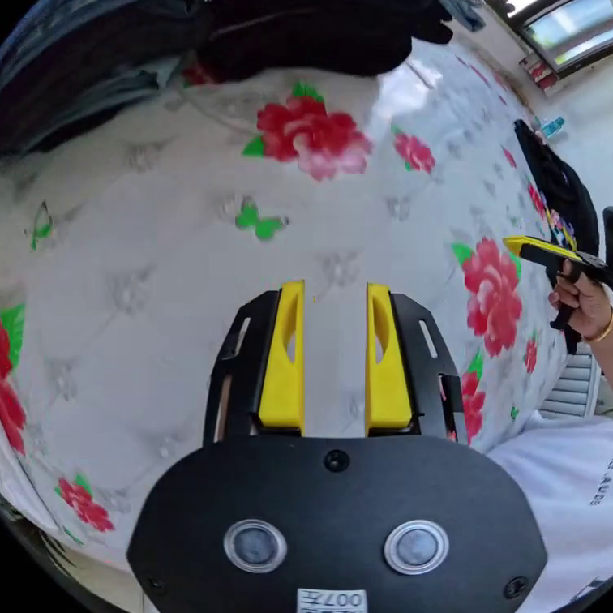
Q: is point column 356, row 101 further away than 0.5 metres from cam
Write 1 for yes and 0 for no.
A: 0
